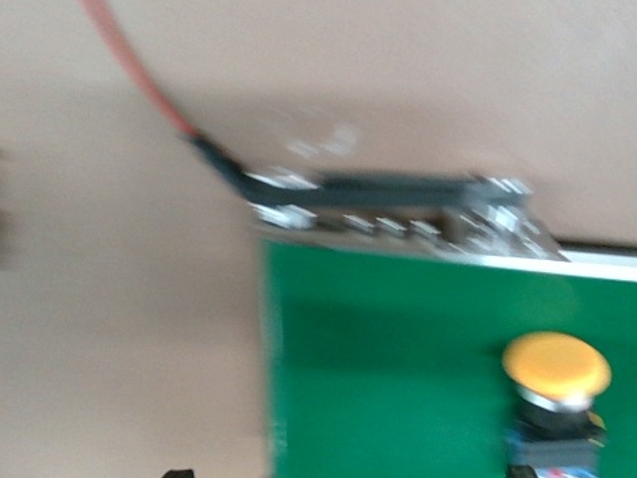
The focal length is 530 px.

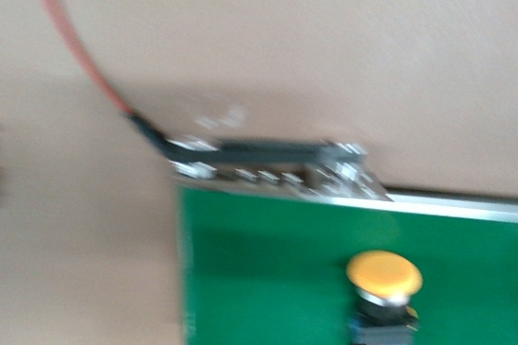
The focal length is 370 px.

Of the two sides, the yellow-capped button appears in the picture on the right.
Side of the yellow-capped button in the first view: right.
